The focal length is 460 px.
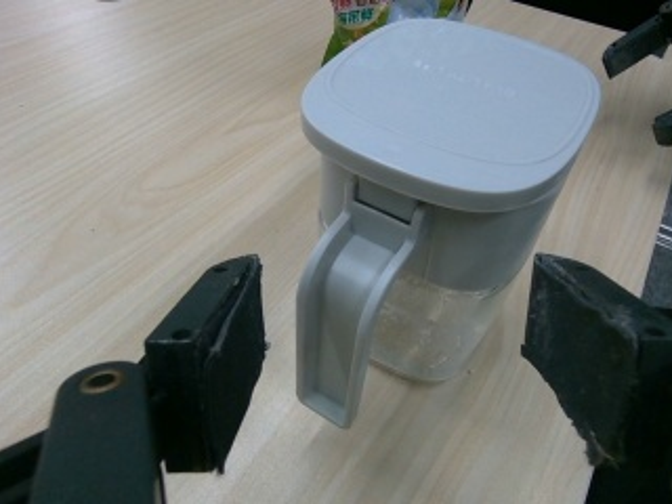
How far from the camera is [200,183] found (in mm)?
267

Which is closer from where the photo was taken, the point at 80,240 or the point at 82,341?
the point at 82,341

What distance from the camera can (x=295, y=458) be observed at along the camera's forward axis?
6.67 inches

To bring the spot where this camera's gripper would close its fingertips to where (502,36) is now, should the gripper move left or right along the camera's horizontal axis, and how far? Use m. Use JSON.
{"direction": "right", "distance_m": 0.041}

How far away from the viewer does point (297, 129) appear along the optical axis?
1.005 feet

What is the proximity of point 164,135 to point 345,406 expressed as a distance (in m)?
0.22

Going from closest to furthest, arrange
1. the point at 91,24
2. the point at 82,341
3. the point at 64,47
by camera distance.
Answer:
the point at 82,341 < the point at 64,47 < the point at 91,24

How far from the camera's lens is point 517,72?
137mm

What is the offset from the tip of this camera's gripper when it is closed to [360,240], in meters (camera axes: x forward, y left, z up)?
(0.010, 0.009, 0.011)

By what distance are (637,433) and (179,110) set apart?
1.038 ft

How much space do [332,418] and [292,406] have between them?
33 millimetres

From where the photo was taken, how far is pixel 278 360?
195mm

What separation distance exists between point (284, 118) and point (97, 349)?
0.616 feet

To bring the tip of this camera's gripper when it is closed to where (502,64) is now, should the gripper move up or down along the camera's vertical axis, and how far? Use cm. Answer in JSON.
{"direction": "up", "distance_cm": 6.7}

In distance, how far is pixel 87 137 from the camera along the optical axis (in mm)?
291

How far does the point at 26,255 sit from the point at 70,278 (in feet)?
0.10

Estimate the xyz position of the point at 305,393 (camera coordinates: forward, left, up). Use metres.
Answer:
(0.155, 0.010, -0.048)

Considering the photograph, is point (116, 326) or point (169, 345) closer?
point (169, 345)

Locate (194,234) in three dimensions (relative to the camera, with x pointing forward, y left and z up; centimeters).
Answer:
(24.1, 7.3, 0.9)

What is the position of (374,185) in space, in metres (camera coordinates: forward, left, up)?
(0.116, -0.010, 0.017)

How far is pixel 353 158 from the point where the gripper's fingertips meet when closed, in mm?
32

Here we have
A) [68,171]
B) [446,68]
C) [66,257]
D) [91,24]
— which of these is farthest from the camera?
[91,24]

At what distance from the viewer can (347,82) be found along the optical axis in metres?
0.13

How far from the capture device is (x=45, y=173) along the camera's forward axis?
0.881 ft

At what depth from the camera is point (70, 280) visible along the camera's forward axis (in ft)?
0.72

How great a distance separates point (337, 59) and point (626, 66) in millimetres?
289

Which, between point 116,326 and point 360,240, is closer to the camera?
point 360,240
